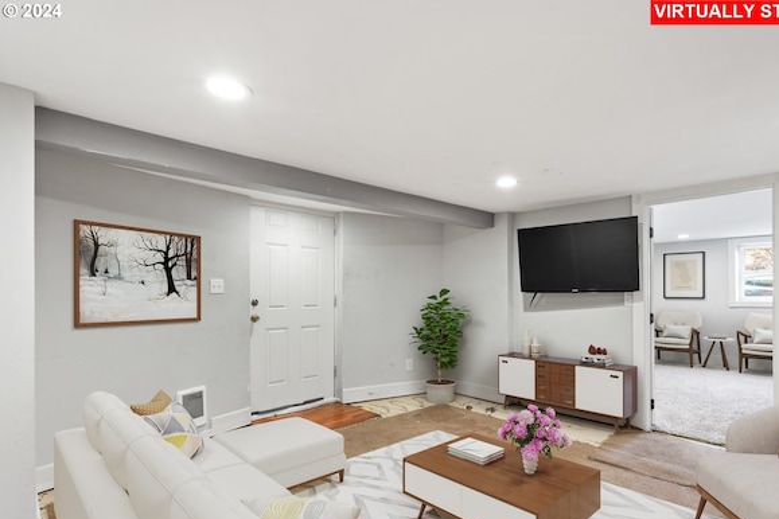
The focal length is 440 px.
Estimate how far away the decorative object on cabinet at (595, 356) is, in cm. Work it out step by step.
Opposite edges: (581, 356), (613, 363)
True span ≈ 31.0 cm
Apparent span = √((613 − 581)² + (363 − 356)²) = 33 px
Distance = focal length × true span ÷ apparent span = 440 × 31.0 ÷ 33 = 413.3 cm
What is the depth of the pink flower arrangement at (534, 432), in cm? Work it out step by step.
Opposite edges: (500, 439), (554, 411)
True span ≈ 32.1 cm
Apparent span = √((554 − 500)² + (439 − 411)²) = 61 px
Distance = focal length × true span ÷ apparent span = 440 × 32.1 ÷ 61 = 231.5 cm
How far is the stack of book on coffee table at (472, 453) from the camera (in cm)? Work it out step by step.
Opposite edges: (450, 443), (500, 458)
True span ≈ 30.1 cm
Apparent span = √((500 − 450)² + (458 − 443)²) = 52 px
Distance = focal length × true span ÷ apparent span = 440 × 30.1 ÷ 52 = 254.7 cm
